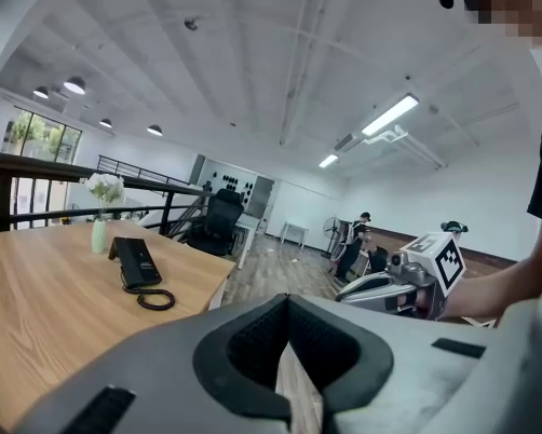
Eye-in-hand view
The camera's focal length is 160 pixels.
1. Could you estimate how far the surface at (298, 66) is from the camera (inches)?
80.2 in
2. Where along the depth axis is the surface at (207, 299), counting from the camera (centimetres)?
51.3 cm
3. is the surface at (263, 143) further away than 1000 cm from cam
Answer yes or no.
no
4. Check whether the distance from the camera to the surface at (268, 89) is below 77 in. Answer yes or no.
no
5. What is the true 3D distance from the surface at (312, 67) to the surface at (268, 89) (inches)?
53.5 in
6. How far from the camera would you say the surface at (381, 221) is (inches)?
130.0 in
